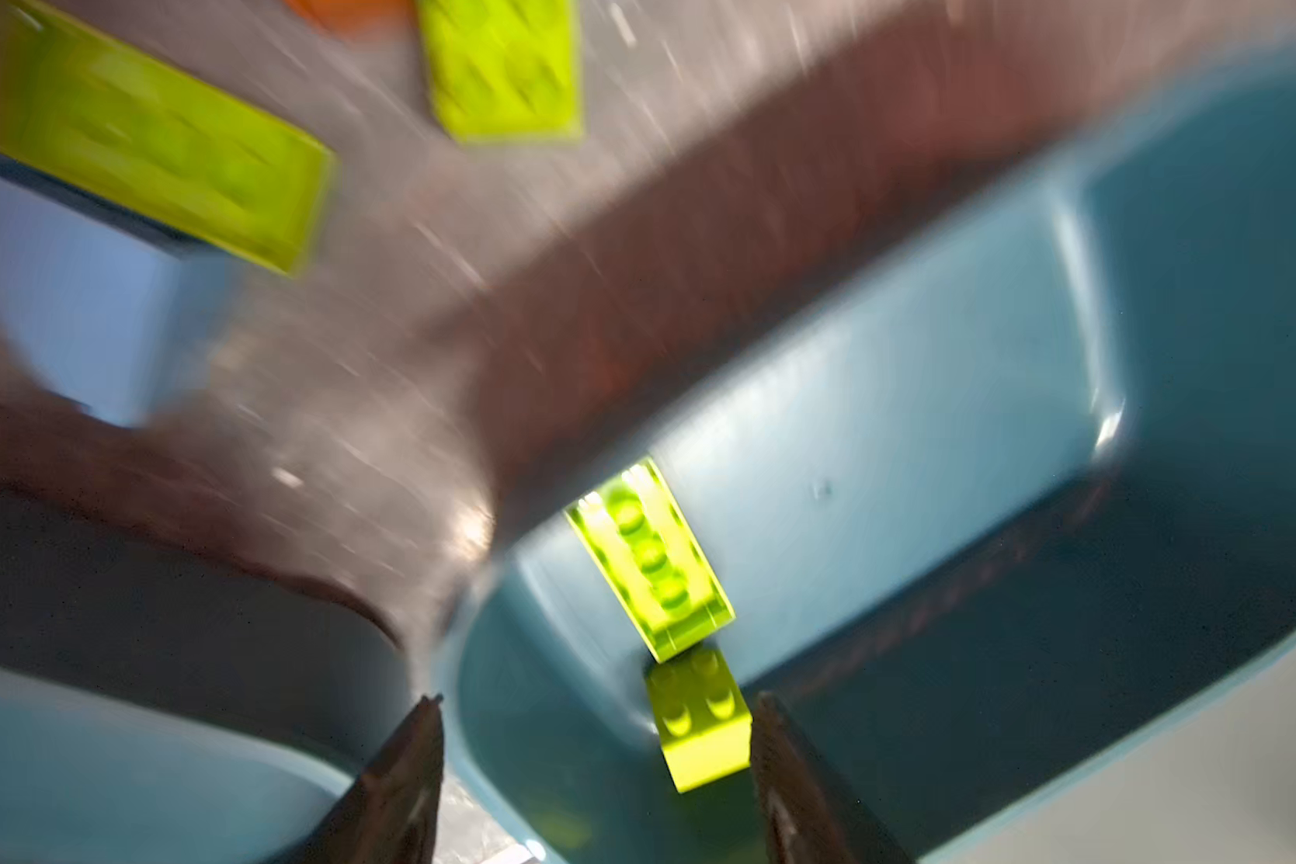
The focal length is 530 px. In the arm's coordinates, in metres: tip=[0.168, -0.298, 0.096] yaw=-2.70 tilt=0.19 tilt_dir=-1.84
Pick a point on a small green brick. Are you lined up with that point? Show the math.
Small green brick: pixel (627, 517)
Where the gripper would land: (561, 519)
Gap right in the image ~ 0.021 m
Gap up in the image ~ -0.001 m
Image right, in the arm's axes = (cos(yaw), sin(yaw)) = (cos(-2.70), sin(-2.70)) = (-0.904, -0.427)
Image up, in the arm's axes = (-sin(yaw), cos(yaw)) = (0.427, -0.904)
Move = gap right * image right + gap up * image up = 0.021 * (-0.904, -0.427) + (-0.001) * (0.427, -0.904) = (-0.019, -0.008) m
Goal = tip + move = (0.168, -0.298) + (-0.019, -0.008) = (0.149, -0.306) m
Length of the move = sqrt((-0.019)**2 + (-0.008)**2) = 0.021 m
Lined up (within 0.02 m)? 0.021 >= 0.02, so no
